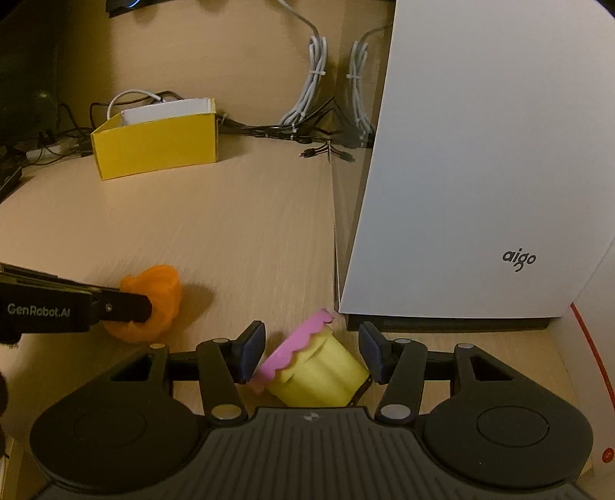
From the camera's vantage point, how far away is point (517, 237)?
0.442 ft

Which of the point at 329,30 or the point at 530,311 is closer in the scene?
the point at 530,311

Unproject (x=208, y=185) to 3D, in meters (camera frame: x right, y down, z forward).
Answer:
(-0.134, -0.092, 0.333)

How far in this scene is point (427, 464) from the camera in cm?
3.9

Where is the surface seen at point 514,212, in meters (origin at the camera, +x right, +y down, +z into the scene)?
(0.106, -0.025, 0.125)

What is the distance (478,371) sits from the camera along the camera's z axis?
0.076 metres

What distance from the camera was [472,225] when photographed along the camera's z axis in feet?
0.432

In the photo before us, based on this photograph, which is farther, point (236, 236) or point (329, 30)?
point (329, 30)

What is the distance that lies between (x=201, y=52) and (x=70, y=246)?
1.357 feet

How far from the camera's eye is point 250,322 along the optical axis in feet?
0.620

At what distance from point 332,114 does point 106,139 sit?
1.212 feet

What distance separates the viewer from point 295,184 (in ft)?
1.148

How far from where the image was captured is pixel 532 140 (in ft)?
0.321

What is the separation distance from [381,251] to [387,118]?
68 millimetres

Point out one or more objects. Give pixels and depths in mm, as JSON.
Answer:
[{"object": "pink scalloped lid", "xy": [296, 346], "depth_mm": 122}, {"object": "yellow cup", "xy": [323, 379], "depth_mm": 124}]

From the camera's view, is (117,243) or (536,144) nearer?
(536,144)

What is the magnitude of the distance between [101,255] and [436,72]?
292mm

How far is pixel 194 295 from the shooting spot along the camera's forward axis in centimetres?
20.0
